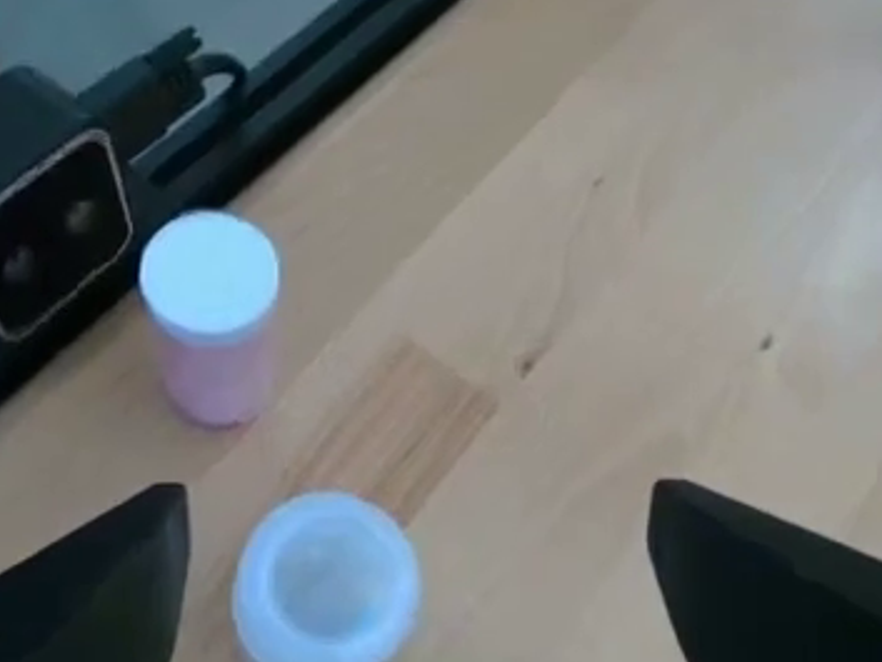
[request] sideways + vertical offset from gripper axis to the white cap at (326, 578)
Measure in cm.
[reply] It's 1.5 cm left and 2.3 cm down in the gripper's frame.
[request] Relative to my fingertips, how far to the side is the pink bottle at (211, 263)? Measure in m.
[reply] Looks like 0.038 m left.
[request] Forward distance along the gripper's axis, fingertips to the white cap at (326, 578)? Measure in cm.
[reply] Around 2.3 cm to go.
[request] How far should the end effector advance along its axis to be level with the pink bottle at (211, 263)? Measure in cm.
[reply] Roughly 6.0 cm.
